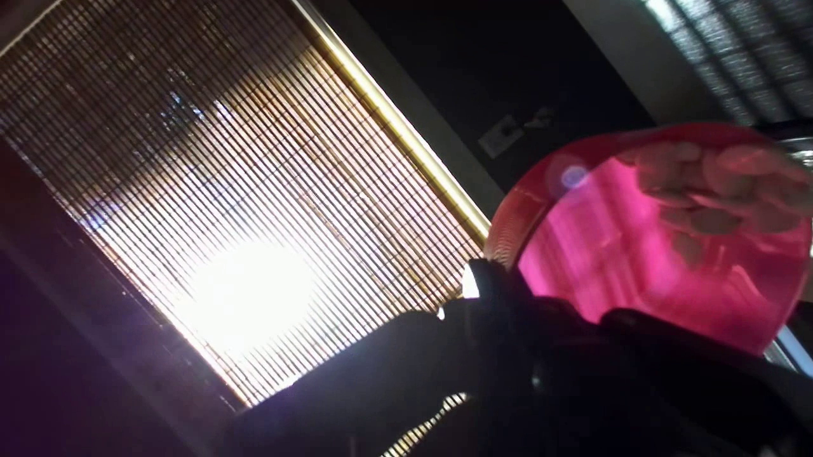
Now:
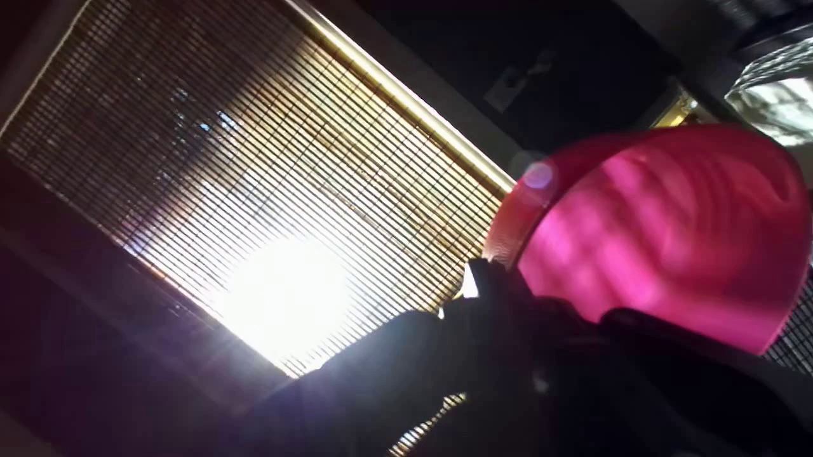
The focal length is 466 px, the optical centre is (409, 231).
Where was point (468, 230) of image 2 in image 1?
[440, 268]
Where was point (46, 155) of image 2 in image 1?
[15, 111]
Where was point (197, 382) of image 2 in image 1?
[128, 376]
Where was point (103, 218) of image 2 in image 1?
[63, 187]
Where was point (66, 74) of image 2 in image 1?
[56, 34]
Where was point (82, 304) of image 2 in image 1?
[20, 273]
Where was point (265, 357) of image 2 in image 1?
[206, 361]
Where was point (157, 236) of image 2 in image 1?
[118, 215]
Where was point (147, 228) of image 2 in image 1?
[109, 205]
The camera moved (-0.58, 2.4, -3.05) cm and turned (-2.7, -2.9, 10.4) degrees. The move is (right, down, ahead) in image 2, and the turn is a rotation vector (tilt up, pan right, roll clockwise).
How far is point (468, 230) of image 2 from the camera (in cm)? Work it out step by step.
Match in image 1: (440, 268)
Lens distortion: small
Without the rotation = (440, 268) rotated by (2.7, 2.9, -10.4) degrees = (468, 238)
Disparity in y = 238 − 230 = 8 px, too small to triangulate
Depth ≈ 137.7 cm
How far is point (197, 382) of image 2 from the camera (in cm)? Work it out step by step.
Match in image 1: (128, 376)
Lens distortion: small
Without the rotation = (128, 376) rotated by (2.7, 2.9, -10.4) degrees = (190, 393)
Disparity in y = 393 − 382 = 11 px
Pixels from centre = 393 − 231 = 162 px
Depth = (focal length × move down − pixels from centre × move ahead) / disparity = (466 × 2.4 − 162 × (-3.05)) / 11 = (1118.4 − (-494.1)) / 11 = 1612.5 / 11 = 146.6 cm
